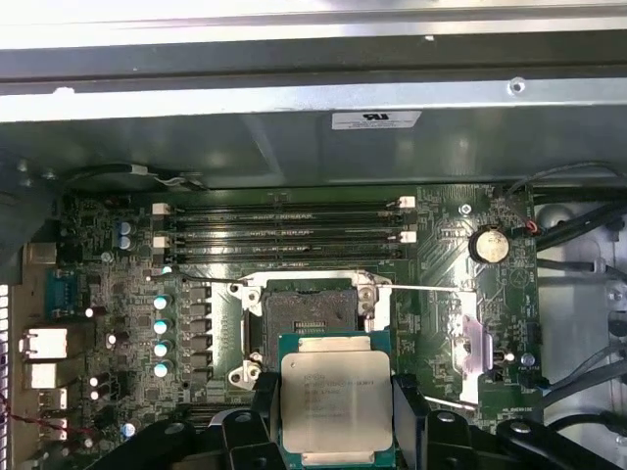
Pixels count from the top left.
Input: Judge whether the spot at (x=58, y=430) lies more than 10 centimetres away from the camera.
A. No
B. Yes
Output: B
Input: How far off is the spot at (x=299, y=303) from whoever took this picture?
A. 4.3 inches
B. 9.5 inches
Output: B
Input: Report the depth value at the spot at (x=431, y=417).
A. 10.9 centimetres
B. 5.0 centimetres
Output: A
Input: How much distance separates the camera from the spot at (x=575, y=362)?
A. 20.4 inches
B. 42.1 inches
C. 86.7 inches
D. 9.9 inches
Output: D
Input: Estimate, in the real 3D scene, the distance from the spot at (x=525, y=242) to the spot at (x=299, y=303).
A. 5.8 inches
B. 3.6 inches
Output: A
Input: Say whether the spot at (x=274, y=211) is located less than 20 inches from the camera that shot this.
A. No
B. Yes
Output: B
